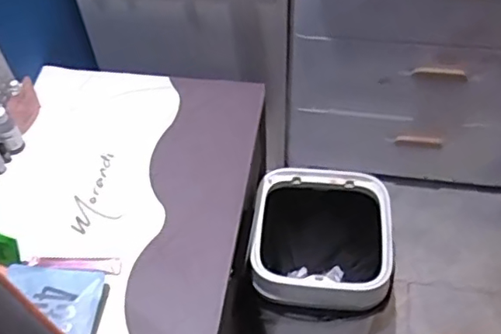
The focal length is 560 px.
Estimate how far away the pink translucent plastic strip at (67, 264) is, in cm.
75.4
